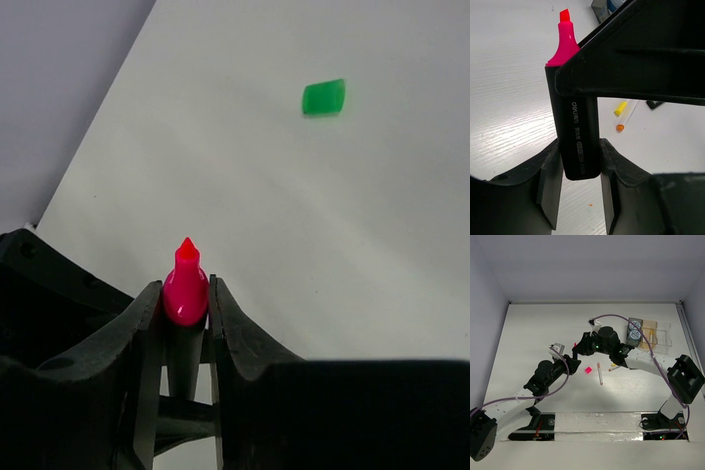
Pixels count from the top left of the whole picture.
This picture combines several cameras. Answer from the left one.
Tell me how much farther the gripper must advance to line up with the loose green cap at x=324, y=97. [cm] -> 19.9 cm
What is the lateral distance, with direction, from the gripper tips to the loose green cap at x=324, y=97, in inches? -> right: 4.1 in
